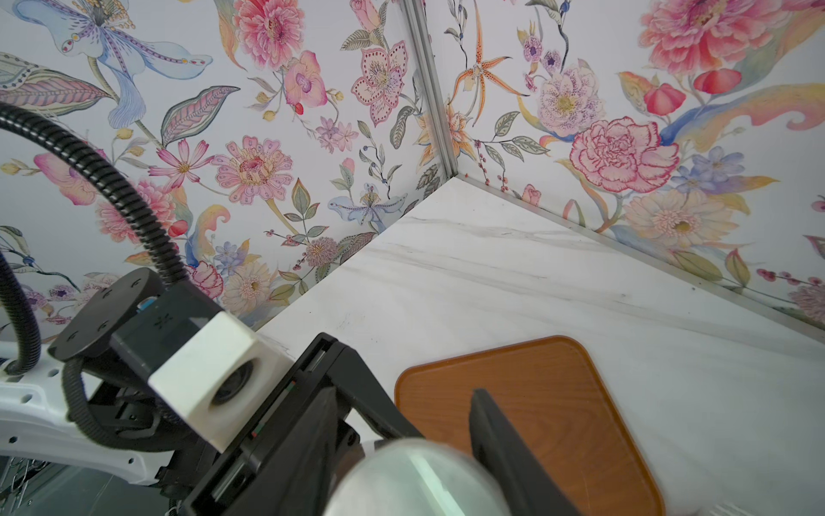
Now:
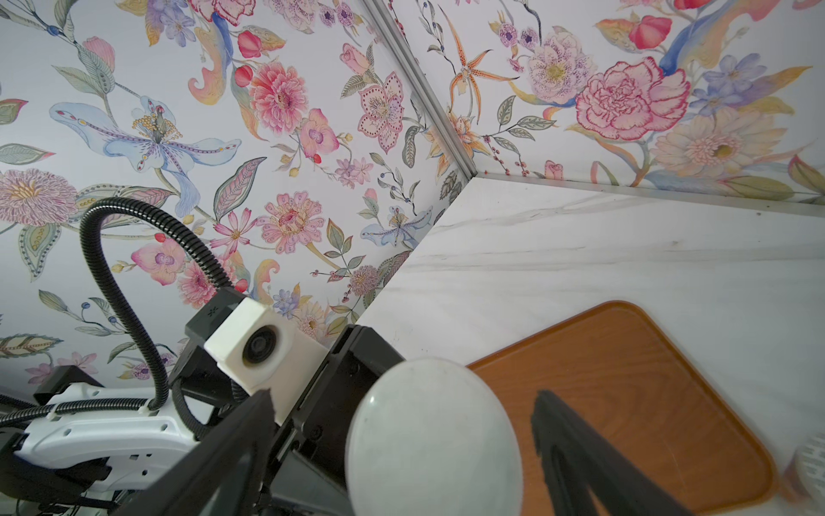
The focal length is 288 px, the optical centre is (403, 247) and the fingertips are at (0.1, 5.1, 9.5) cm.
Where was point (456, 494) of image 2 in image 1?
out of view
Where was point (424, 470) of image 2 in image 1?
out of view
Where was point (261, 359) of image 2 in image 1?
[229, 398]
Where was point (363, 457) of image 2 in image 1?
out of view
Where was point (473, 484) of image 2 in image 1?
out of view
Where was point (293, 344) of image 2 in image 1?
[271, 376]
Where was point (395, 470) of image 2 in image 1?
out of view
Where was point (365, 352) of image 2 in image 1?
[344, 380]
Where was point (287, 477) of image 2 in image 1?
out of view
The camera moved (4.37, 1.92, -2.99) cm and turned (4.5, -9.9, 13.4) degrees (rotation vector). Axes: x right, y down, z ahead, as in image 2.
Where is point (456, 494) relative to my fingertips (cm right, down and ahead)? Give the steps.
Same point in image 1: out of view, so can't triangulate
Depth: about 7.9 cm
Right of the camera: about 1.5 cm
Down from the camera: about 6.3 cm
From the fingertips = (right, down, depth) - fingertips = (1.5, 6.3, 7.9) - (0.1, 5.1, 9.5) = (1.4, 1.2, -1.6) cm
Between the fingers? yes
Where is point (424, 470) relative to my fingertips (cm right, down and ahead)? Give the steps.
Same point in image 1: out of view, so can't triangulate
Depth: about 8.1 cm
Right of the camera: about 0.6 cm
Down from the camera: about 5.8 cm
From the fingertips = (right, down, depth) - fingertips = (0.6, 5.8, 8.1) - (0.1, 5.1, 9.5) = (0.5, 0.7, -1.4) cm
Between the fingers? yes
